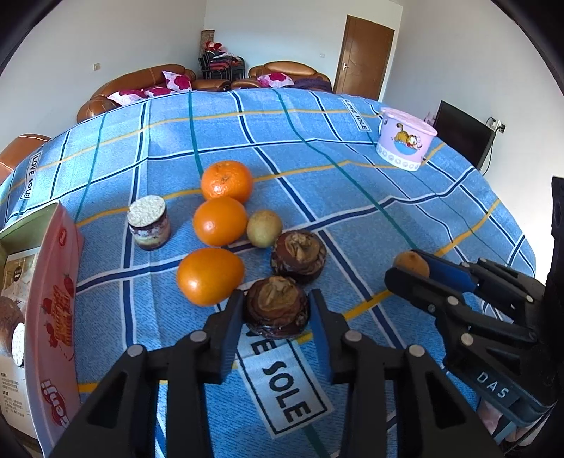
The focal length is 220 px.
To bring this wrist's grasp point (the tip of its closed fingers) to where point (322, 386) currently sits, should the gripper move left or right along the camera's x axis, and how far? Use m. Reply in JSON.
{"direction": "right", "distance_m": 0.026}

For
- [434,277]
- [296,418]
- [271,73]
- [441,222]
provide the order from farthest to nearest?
1. [271,73]
2. [441,222]
3. [434,277]
4. [296,418]

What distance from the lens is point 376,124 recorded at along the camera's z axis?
368mm

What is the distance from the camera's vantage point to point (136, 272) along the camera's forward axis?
0.130 metres

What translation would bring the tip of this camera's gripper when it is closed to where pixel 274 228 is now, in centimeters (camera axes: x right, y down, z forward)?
(0.0, -4.3, 1.8)

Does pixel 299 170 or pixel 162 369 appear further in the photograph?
pixel 299 170

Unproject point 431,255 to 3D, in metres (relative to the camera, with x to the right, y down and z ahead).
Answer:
(0.109, 0.010, 0.122)

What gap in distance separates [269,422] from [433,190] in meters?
0.357

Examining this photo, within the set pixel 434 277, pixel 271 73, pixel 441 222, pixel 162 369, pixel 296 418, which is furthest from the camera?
pixel 271 73

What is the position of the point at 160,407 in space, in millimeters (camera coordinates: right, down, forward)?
(-63, 91, 78)

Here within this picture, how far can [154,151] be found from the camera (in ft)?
0.743

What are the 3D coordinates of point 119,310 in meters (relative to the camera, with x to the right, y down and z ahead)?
(-0.103, 0.045, 0.109)

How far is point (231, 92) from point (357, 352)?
39.6cm

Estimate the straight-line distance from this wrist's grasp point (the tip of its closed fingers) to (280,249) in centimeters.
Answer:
3.0

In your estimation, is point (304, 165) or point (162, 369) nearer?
point (162, 369)

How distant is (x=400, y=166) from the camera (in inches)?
11.63

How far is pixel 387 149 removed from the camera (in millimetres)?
296

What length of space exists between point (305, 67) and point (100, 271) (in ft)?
12.942

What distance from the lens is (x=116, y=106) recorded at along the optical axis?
135.4 cm

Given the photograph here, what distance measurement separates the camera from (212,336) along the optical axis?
0.080m

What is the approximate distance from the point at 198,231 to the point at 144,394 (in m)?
0.109

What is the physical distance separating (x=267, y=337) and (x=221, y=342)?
1.45 inches

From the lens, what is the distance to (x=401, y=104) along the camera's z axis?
8.310ft

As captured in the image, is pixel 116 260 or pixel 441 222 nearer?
pixel 116 260

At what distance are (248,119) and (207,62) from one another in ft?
12.507

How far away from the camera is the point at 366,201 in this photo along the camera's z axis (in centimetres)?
20.8

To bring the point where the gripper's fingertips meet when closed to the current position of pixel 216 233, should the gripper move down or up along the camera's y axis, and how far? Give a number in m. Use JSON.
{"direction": "up", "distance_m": 0.040}
